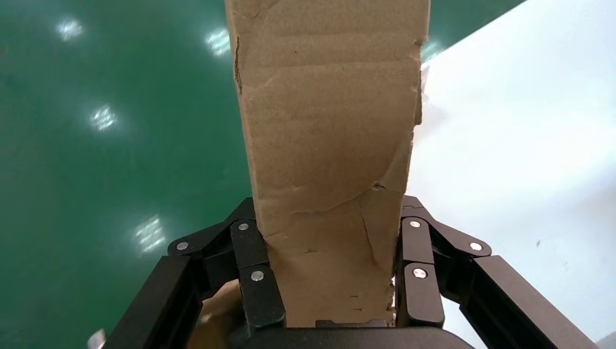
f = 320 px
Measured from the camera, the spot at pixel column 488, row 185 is 61.5 centimetres away.
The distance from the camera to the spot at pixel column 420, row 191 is 63.6 centimetres.
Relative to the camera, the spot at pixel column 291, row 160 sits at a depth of 10.5 centimetres.
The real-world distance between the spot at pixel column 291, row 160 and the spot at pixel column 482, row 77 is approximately 69.0 centimetres.
